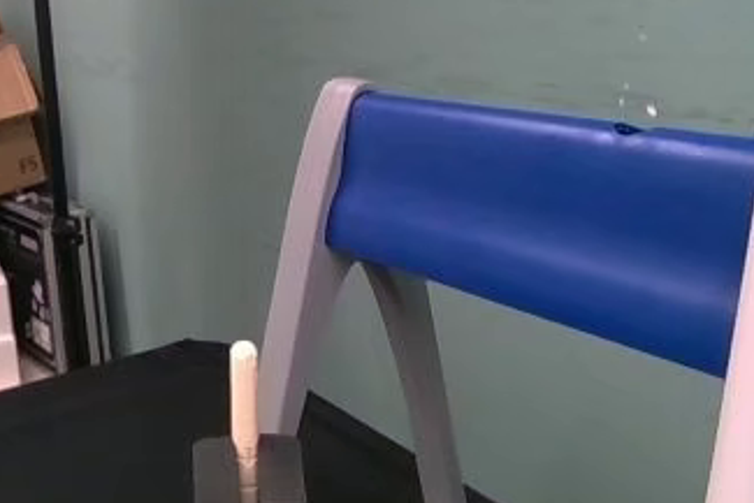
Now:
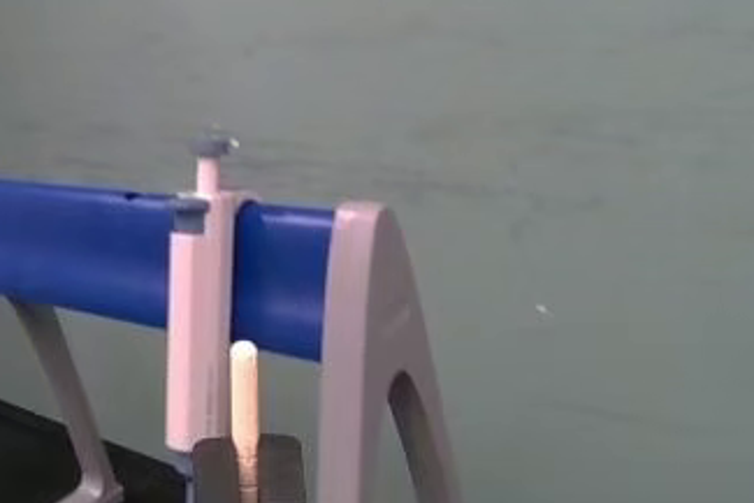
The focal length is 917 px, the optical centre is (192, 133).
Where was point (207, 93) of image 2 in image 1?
[619, 42]
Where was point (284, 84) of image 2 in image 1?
[746, 34]
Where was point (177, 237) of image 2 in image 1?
out of view
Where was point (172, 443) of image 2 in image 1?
out of view
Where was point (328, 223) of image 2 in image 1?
out of view
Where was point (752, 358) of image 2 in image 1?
out of view
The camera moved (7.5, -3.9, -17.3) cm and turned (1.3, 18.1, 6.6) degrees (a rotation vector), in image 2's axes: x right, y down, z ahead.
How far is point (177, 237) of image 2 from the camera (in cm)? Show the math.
Same point in image 1: out of view, so can't triangulate
Depth by eye: about 42.9 cm
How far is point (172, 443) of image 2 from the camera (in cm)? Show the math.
Same point in image 1: out of view, so can't triangulate
Depth by eye: about 42.7 cm
